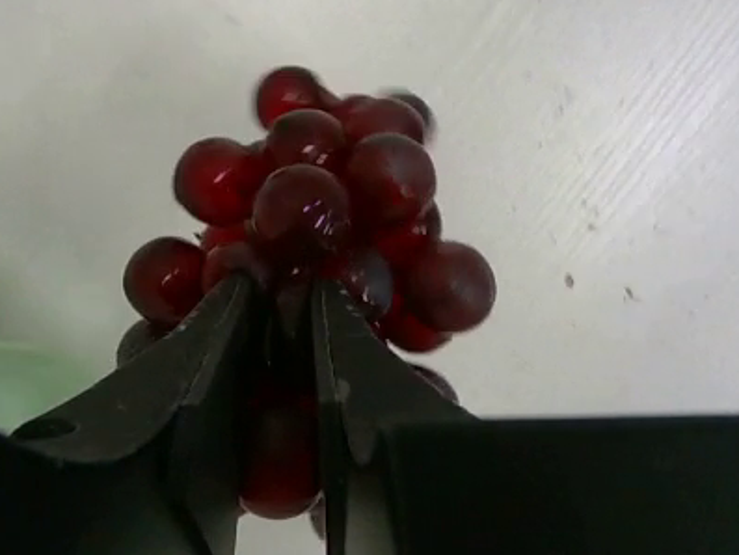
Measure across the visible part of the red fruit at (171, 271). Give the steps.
True size ≈ 1.9 cm
Edge pixels: (135, 308), (197, 246)
Size in the image = sqrt((197 - 135)^2 + (308 - 246)^2) = 88 px
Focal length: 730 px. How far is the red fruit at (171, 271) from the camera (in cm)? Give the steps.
Distance from the camera = focal length * true size / size in the image = 730 * 1.9 / 88 = 15.8 cm
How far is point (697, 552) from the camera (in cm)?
3.0
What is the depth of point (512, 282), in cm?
30.6
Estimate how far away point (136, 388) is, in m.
0.089
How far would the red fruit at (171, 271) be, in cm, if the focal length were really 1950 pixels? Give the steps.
Distance from the camera = focal length * true size / size in the image = 1950 * 1.9 / 88 = 42.1 cm
